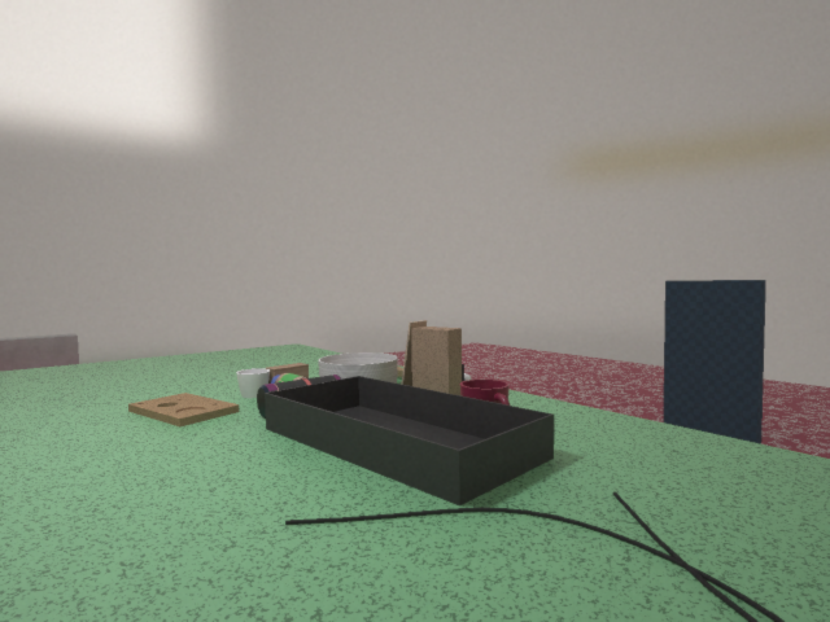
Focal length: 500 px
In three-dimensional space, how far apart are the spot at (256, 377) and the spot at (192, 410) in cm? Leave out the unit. 13.5
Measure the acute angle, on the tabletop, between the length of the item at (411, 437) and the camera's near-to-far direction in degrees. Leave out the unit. 45
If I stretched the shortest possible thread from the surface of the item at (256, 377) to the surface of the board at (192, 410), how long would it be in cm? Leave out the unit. 6.3
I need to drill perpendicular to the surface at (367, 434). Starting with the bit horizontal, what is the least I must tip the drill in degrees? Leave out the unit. 0
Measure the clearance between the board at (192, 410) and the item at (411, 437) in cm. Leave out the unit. 11.6
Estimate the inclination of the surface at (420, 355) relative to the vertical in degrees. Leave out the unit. 0
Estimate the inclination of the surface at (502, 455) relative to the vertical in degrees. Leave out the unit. 0
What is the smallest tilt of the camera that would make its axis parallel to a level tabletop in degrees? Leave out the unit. 3
